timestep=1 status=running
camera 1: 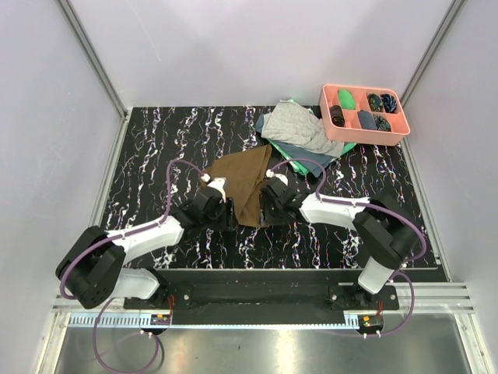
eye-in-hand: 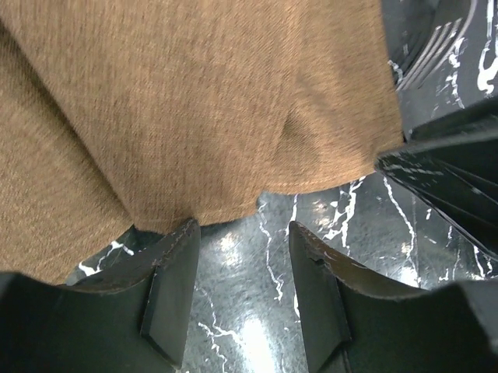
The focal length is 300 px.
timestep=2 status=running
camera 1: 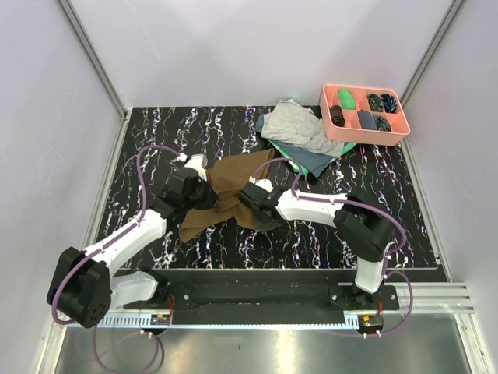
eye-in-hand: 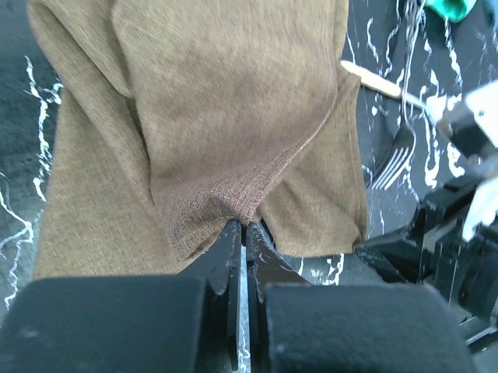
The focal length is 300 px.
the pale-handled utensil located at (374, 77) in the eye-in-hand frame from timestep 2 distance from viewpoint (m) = 0.290
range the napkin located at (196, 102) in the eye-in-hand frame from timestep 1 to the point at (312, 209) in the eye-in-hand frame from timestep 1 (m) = 0.099
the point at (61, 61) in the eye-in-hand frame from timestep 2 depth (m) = 0.183
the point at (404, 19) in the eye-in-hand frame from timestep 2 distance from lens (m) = 0.306
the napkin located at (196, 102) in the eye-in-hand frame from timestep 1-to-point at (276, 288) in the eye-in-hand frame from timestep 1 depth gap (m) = 0.059
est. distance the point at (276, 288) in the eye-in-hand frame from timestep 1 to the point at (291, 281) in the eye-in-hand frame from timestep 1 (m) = 0.078
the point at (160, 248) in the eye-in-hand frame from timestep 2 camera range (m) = 0.227
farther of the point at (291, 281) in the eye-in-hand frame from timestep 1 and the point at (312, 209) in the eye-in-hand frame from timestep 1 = point at (312, 209) in the eye-in-hand frame from timestep 1
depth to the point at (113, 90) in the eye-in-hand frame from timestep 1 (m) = 0.121
